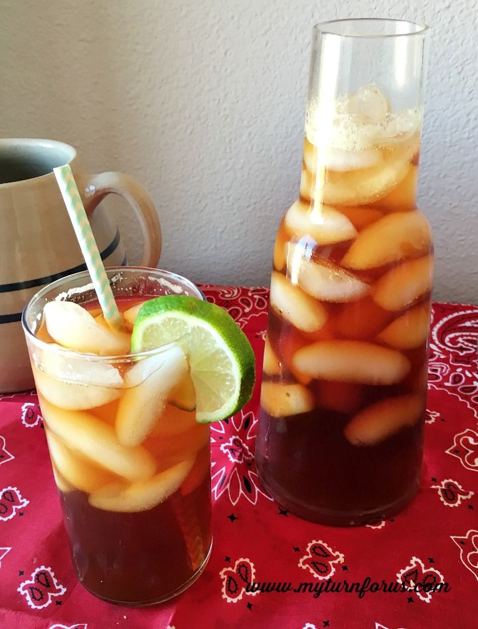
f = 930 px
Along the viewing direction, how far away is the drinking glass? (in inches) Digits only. 14.7
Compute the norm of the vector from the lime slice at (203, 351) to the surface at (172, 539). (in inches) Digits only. 3.5
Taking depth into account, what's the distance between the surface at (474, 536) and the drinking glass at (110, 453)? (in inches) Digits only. 6.8
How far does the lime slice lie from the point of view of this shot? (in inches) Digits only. 14.4
